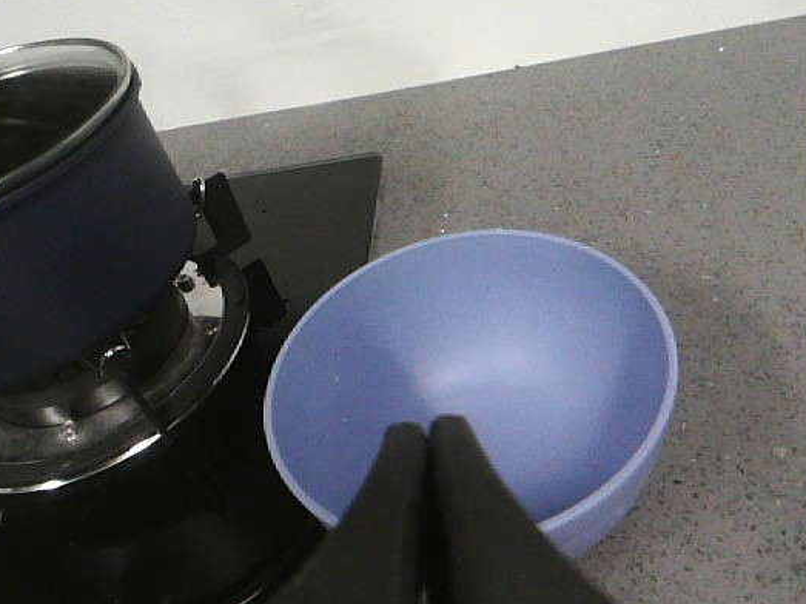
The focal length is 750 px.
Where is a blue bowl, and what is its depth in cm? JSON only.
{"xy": [517, 332], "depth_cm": 35.5}
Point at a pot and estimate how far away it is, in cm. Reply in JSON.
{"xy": [65, 213], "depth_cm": 30.1}
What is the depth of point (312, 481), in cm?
26.6
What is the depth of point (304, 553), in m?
0.31
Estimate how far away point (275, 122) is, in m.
0.61
